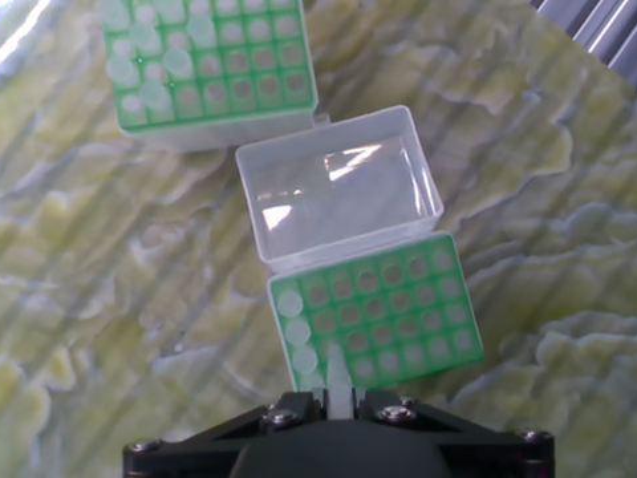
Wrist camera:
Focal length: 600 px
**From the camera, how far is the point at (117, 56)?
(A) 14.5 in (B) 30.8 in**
A

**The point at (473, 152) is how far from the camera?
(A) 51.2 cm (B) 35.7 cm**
A

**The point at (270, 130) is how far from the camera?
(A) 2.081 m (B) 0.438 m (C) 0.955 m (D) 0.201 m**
B

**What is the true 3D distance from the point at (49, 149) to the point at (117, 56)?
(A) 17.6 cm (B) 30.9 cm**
A

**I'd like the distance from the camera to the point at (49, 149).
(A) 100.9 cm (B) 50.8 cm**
B

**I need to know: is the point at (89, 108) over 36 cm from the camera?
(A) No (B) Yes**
B

